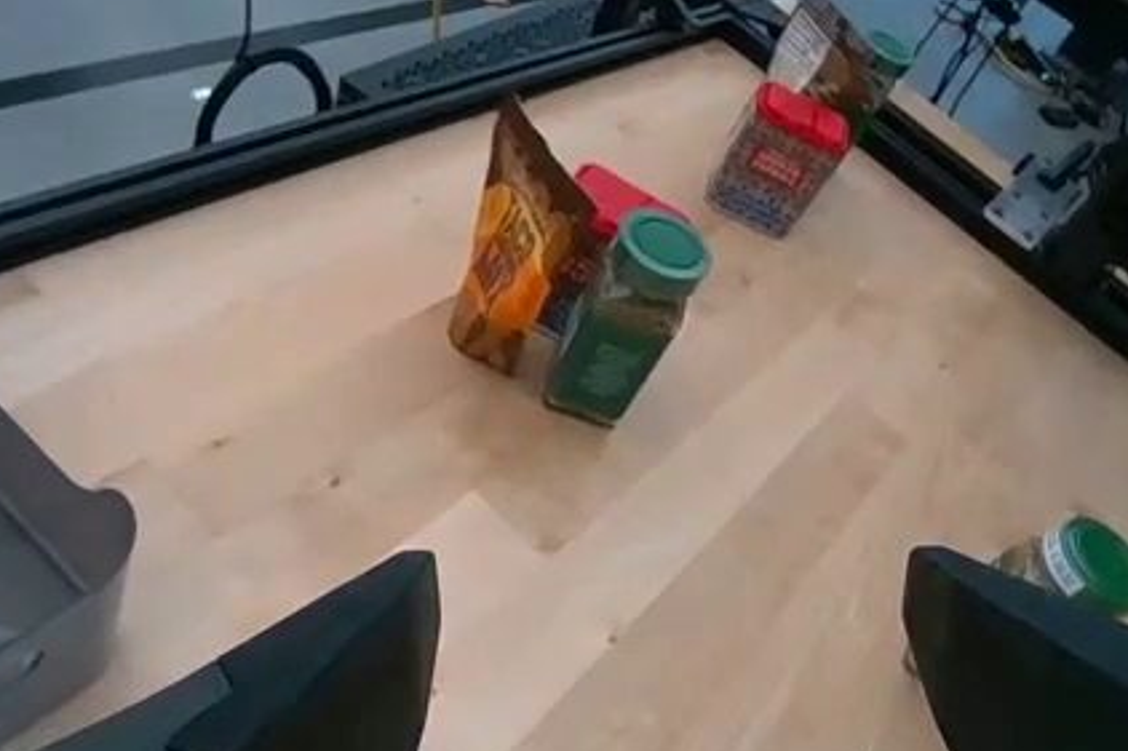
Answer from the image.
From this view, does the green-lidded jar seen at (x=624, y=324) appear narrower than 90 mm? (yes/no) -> yes
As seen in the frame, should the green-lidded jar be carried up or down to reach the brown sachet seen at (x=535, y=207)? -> up
